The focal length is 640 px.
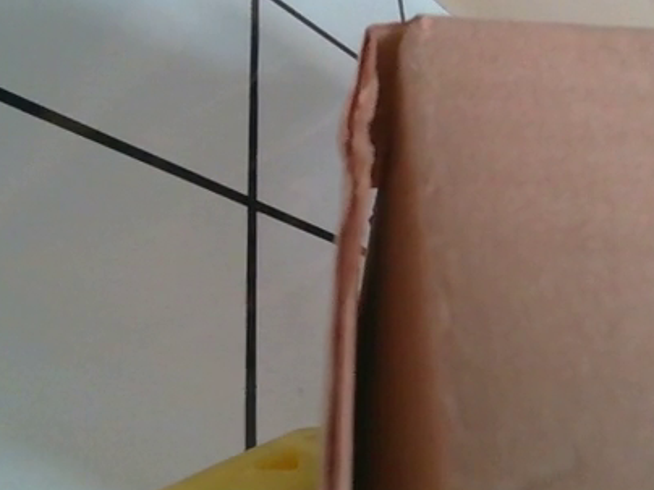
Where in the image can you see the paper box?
(607, 322)

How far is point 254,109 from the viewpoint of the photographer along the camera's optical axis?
0.219m

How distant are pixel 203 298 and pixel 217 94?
0.073 m

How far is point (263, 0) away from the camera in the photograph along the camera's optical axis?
0.247m

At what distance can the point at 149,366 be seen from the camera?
15.4 cm

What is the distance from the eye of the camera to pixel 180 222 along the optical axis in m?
0.178

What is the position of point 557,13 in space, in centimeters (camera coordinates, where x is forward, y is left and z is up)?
(43.4, -15.9, 15.9)

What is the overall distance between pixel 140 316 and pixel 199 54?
96 millimetres

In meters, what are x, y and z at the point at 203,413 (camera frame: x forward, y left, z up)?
(0.160, 0.031, -0.042)

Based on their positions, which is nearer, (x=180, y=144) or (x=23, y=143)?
(x=23, y=143)

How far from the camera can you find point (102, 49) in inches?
7.10

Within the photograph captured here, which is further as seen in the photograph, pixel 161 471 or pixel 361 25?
pixel 361 25

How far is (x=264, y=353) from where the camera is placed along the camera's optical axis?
0.595 ft

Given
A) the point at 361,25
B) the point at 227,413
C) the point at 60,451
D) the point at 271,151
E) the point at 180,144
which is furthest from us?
the point at 361,25

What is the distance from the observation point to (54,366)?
0.452 ft

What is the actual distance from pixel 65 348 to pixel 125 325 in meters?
0.016

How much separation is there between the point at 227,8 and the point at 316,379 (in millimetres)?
135

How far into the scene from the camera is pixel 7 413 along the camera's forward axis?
12.7 cm
